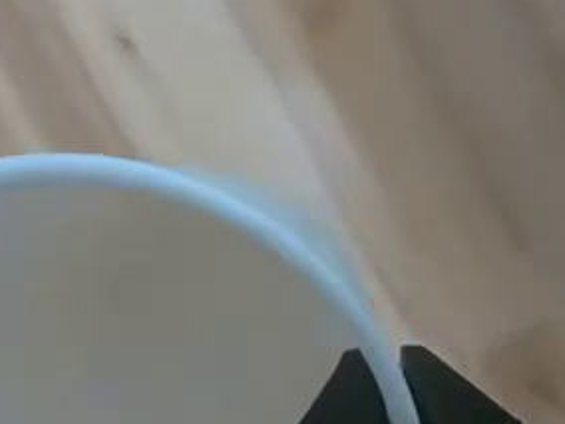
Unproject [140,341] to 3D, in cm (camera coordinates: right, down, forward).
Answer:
(-2.9, 2.7, 13.4)

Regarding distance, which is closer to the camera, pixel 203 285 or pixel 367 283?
pixel 203 285

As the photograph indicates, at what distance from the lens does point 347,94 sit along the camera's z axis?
0.32 meters

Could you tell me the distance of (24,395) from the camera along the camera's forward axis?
0.13 meters

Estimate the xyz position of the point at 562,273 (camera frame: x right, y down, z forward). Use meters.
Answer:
(0.141, 0.031, 0.319)

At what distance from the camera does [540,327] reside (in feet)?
1.03

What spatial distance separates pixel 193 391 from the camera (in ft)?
0.44

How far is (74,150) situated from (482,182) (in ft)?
0.65

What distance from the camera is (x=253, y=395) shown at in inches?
5.25

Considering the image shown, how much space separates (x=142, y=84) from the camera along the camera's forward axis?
1.046ft

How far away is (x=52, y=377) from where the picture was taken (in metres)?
0.13

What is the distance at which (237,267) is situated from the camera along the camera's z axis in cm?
13.0

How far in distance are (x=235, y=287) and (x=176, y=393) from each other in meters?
0.03

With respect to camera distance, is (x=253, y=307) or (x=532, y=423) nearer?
(x=253, y=307)

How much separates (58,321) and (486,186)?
24.4 centimetres

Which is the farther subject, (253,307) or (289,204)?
(289,204)

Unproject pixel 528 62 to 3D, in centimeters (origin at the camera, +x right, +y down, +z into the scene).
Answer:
(12.5, -7.5, 33.0)

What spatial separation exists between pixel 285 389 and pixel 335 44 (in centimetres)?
22.8

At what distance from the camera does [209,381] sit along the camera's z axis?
0.13 meters

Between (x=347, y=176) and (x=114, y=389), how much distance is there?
0.670 ft
